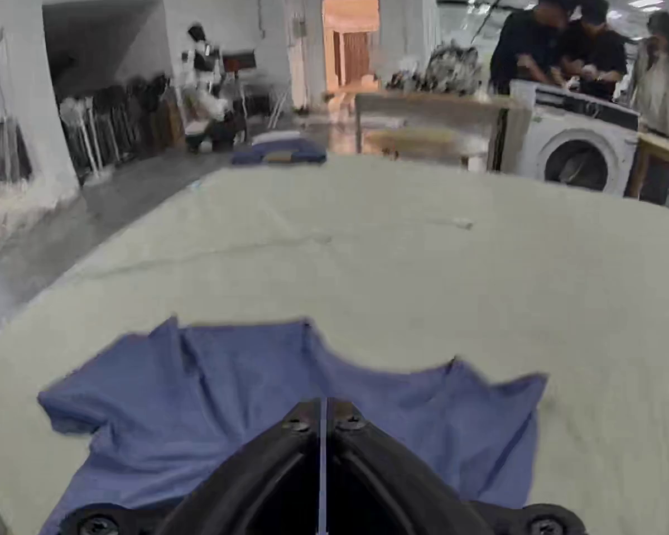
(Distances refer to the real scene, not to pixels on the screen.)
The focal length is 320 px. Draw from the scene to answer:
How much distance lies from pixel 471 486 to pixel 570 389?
174mm

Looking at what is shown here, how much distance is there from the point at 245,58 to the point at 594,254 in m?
5.699

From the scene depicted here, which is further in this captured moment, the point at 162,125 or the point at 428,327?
the point at 162,125

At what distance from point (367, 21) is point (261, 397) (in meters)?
6.653

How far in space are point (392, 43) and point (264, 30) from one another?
2418 mm

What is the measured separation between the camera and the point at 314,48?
17.566 feet

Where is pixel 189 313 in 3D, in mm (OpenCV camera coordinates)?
(-187, 60, 382)

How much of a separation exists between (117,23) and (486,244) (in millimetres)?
6095

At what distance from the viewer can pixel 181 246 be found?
515 mm

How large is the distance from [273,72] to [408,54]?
257.3cm

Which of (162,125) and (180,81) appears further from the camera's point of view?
(162,125)

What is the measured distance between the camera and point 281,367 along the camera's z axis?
1.033ft

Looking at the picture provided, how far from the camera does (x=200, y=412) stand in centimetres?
26.2

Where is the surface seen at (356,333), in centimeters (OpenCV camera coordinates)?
(2.6, 7.8, 36.7)

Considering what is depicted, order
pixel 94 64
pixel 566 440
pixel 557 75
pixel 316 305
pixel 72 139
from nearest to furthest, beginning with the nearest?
pixel 566 440 → pixel 316 305 → pixel 557 75 → pixel 72 139 → pixel 94 64

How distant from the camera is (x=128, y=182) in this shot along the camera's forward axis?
9.405 feet

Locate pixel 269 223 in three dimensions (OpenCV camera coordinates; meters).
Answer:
(-0.121, -0.082, 0.580)

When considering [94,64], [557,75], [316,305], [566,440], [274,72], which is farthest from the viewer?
[274,72]

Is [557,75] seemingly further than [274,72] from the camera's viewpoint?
No

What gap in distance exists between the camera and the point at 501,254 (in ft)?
1.630

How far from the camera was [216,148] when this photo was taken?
328.8cm

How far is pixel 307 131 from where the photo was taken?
4.197 metres

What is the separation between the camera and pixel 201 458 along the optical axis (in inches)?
9.04
